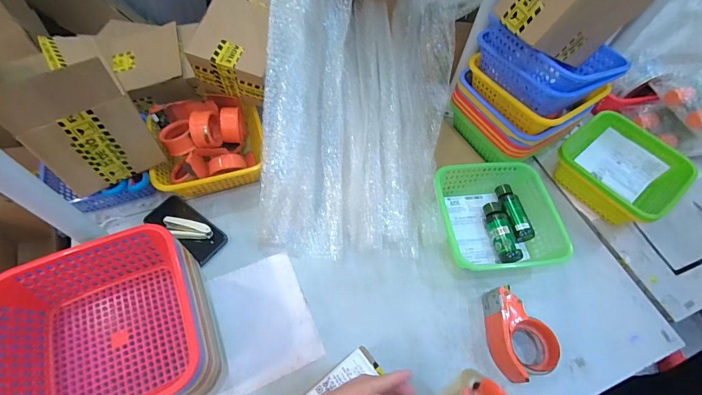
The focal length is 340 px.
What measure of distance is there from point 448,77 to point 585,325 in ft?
1.807

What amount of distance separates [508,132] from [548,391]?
0.471m

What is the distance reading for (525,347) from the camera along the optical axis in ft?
1.978

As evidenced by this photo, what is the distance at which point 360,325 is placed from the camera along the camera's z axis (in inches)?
23.87

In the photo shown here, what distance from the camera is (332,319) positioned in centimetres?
60.8

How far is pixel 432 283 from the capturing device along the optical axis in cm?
65.4

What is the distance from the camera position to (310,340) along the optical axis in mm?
586

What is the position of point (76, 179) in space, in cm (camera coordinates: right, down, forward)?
(-46.2, -3.1, 56.9)

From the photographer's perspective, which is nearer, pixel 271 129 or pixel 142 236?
pixel 142 236

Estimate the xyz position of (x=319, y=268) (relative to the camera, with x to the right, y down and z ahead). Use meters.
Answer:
(-0.060, 0.136, 0.650)

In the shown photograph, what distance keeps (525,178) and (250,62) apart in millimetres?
597

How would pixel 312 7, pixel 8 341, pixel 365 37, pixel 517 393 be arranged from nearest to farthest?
1. pixel 8 341
2. pixel 517 393
3. pixel 312 7
4. pixel 365 37

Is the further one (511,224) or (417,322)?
(511,224)

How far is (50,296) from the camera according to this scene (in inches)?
18.47

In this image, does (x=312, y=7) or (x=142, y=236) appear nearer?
(x=142, y=236)

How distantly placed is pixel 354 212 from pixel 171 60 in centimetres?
60.5

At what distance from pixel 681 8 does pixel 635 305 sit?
2.285 feet

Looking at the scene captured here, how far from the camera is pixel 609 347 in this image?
1.999 ft

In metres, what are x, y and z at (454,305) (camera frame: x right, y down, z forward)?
(0.195, 0.204, 0.639)

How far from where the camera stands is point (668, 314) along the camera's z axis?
65.1 cm

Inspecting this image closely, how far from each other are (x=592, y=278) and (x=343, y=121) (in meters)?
0.584

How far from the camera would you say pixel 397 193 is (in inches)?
25.60

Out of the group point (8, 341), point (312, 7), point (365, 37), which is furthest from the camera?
point (365, 37)
